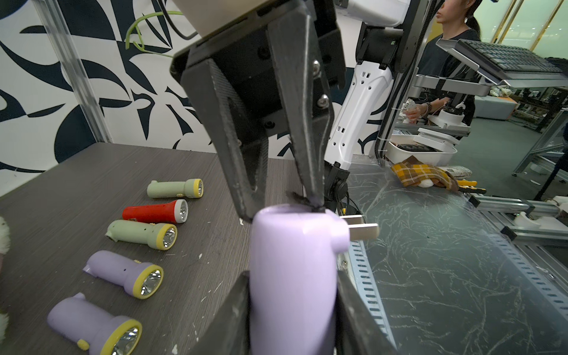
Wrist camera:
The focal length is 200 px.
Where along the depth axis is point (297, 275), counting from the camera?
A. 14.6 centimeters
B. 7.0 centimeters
B
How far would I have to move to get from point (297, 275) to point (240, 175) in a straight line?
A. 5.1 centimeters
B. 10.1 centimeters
A
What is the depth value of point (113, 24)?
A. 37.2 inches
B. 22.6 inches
B
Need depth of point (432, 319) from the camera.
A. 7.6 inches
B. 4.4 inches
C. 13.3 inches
C
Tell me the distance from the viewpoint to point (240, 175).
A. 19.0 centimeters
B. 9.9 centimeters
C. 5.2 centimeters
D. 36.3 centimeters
B
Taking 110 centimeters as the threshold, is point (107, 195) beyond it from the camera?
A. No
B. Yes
A
